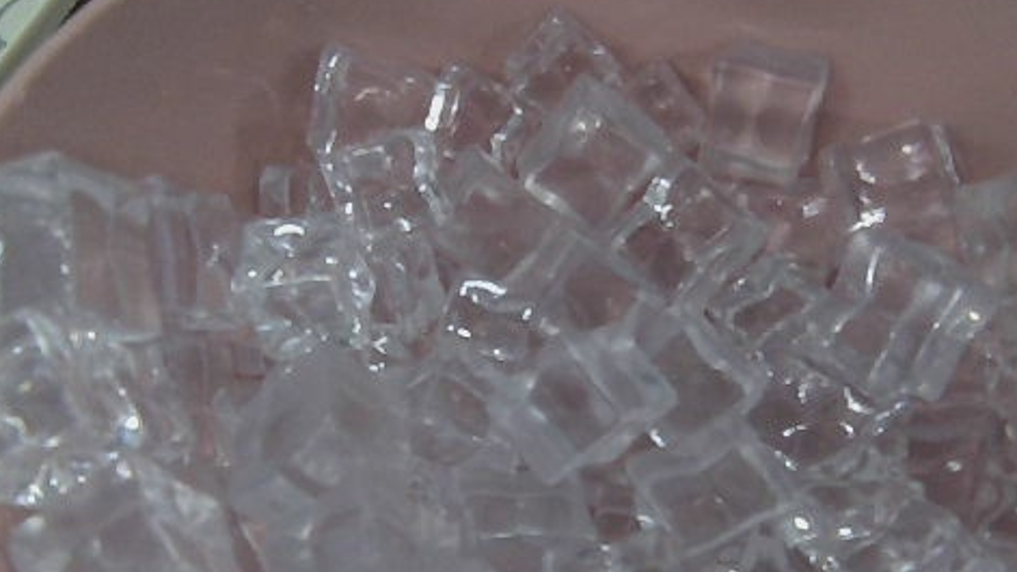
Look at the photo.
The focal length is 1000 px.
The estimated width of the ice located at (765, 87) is 23 millimetres.
